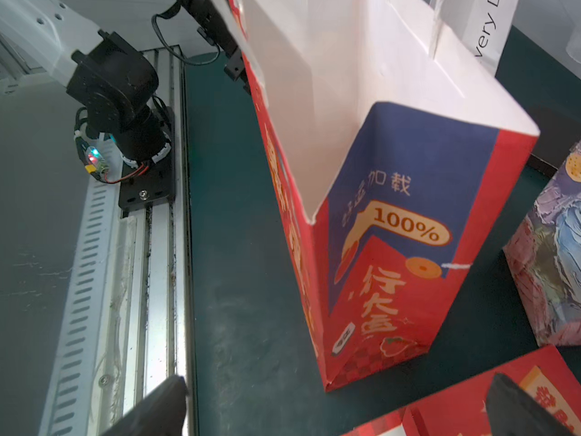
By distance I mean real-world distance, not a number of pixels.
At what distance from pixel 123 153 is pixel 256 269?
0.26m

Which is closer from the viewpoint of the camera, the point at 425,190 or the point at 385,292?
the point at 425,190

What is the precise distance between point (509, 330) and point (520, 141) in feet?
0.94

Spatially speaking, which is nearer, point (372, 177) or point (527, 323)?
point (372, 177)

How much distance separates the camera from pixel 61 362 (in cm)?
34.9

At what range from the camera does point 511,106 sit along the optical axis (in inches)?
4.16

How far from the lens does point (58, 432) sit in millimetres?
313

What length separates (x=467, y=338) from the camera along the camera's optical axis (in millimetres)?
300

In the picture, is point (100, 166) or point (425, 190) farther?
point (100, 166)

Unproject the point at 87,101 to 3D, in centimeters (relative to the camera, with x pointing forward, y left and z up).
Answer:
(39.5, 23.2, 12.7)

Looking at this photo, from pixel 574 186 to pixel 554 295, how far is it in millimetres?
98

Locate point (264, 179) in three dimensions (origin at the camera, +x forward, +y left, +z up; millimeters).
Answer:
(458, 34, 53)

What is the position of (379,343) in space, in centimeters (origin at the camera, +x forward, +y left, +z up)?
(24.5, -7.5, -9.6)

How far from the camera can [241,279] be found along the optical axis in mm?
374

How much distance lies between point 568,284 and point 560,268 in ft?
0.05

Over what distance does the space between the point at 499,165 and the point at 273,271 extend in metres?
0.29

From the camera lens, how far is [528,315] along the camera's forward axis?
0.30 meters

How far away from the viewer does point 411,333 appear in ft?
0.79

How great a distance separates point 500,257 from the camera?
1.129 feet

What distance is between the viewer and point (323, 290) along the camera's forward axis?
14.9 centimetres

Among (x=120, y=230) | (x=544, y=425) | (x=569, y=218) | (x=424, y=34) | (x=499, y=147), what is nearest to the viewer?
(x=544, y=425)

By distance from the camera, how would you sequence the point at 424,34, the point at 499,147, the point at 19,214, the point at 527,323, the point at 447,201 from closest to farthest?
the point at 499,147 → the point at 447,201 → the point at 424,34 → the point at 527,323 → the point at 19,214

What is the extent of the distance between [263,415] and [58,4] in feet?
1.48
